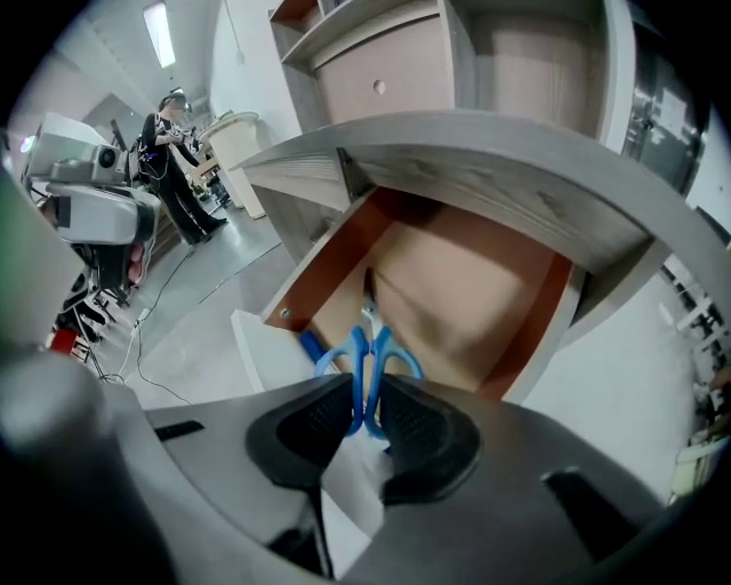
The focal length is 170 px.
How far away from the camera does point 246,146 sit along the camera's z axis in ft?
2.463

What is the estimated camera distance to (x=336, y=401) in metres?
0.085

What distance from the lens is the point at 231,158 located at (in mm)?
756

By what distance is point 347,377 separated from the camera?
97mm

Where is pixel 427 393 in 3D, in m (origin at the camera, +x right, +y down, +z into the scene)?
(0.030, 0.049, 0.073)

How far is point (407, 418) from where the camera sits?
0.074m

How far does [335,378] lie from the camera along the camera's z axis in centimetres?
9.3

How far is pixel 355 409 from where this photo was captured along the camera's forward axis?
9.9 centimetres

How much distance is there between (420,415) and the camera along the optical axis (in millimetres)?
65
